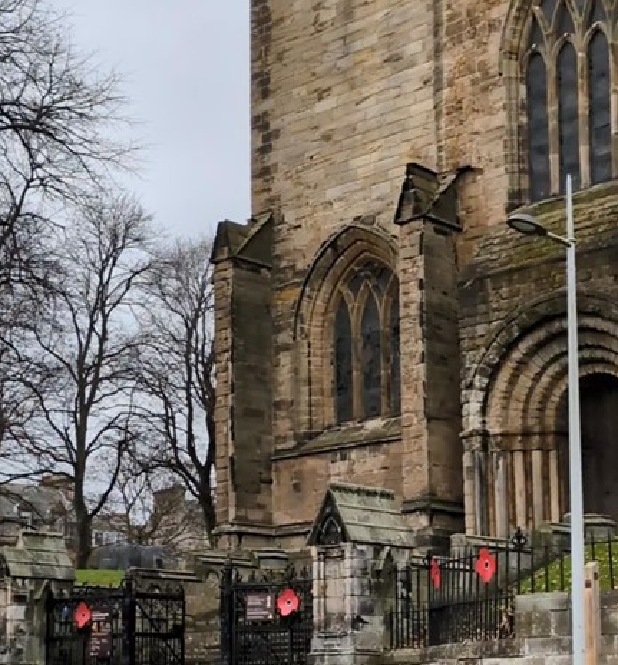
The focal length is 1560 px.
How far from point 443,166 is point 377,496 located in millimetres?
9951

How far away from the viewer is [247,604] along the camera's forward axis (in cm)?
2097

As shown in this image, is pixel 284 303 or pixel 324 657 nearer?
pixel 324 657

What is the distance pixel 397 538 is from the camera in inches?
757

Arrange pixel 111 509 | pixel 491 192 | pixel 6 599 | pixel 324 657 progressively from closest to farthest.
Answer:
pixel 324 657, pixel 6 599, pixel 491 192, pixel 111 509

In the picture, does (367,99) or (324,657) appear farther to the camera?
(367,99)

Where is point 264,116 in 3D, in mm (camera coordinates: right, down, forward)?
(-901, -4380, 31573)

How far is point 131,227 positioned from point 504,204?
80.2 feet

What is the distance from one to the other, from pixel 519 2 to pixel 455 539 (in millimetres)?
10164

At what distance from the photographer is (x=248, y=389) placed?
99.5 ft

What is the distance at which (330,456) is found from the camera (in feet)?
95.9

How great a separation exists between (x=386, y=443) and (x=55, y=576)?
289 inches

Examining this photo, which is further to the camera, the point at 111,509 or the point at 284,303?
the point at 111,509

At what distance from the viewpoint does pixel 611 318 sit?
24229 mm

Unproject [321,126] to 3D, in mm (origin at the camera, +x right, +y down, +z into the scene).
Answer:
(253, -4024, 30454)

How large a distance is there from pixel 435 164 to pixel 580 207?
3394 mm

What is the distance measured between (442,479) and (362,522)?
7598 mm

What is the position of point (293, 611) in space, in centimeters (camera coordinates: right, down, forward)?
(-20, 356, 1999)

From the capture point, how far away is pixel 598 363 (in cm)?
2508

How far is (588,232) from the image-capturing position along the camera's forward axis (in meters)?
25.1

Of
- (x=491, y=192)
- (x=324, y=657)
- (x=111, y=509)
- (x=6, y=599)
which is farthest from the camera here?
(x=111, y=509)

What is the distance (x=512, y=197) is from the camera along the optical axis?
27132mm

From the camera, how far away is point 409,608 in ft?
62.7
